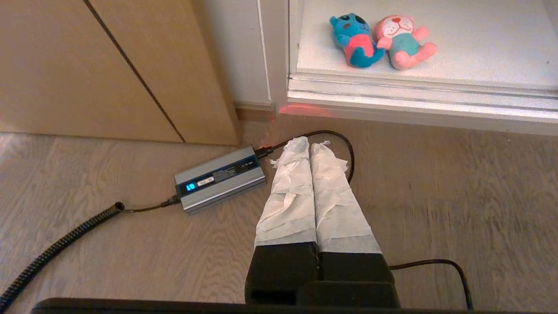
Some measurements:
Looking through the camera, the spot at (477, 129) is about thirty-two inches away.
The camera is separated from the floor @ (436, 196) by twenty-nine inches.
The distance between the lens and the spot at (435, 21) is thirty-five inches.
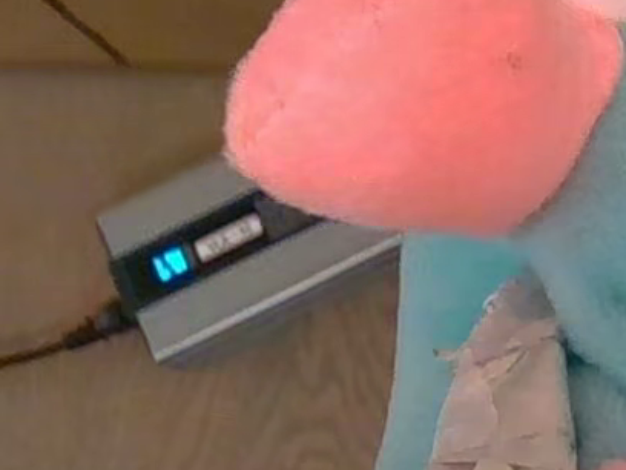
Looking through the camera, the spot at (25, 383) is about twenty-eight inches away.
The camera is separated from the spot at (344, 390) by twenty-six inches.
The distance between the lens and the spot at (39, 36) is twenty-seven inches.
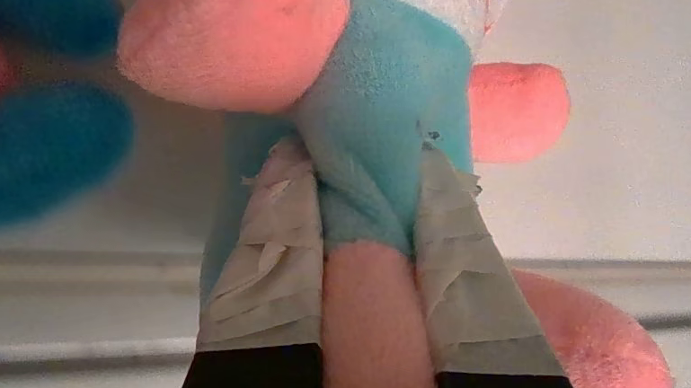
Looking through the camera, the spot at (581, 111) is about thirteen inches away.
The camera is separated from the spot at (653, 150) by fifteen inches.
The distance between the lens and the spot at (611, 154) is fourteen inches.
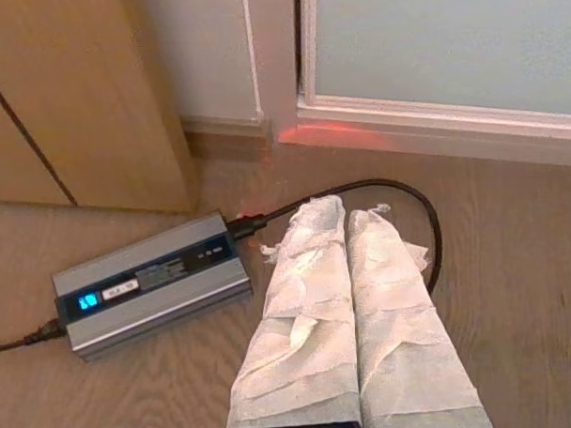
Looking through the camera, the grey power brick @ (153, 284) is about twenty-eight inches away.
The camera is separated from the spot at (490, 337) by twenty-nine inches.
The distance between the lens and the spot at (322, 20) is twenty-seven inches.
